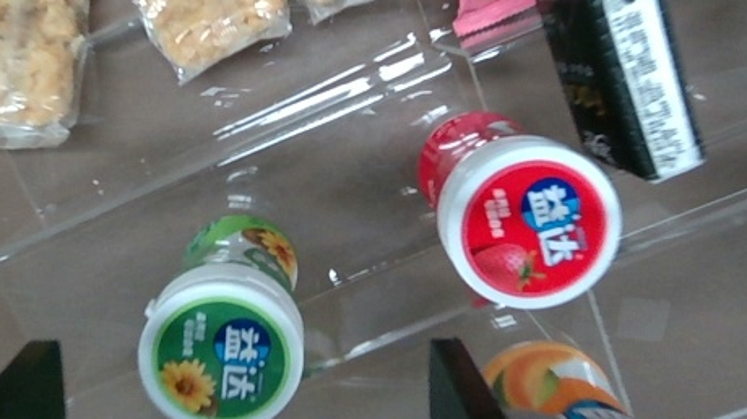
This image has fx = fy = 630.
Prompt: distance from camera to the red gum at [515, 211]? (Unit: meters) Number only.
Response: 0.196

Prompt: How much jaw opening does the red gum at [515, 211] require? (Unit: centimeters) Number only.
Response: 5.4

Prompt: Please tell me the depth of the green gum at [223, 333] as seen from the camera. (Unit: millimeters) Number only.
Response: 204

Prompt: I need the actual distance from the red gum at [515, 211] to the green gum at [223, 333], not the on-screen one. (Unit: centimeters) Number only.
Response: 10.2

